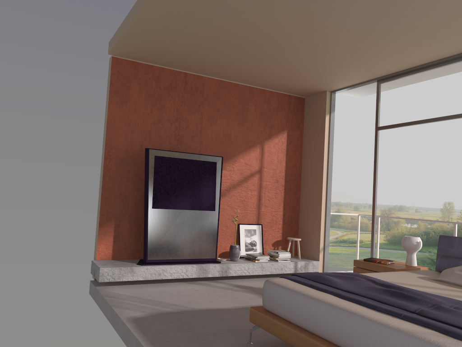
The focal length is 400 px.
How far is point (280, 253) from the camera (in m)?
6.513
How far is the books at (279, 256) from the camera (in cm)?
653.0
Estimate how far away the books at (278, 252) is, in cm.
653.9
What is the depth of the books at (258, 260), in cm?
635.4
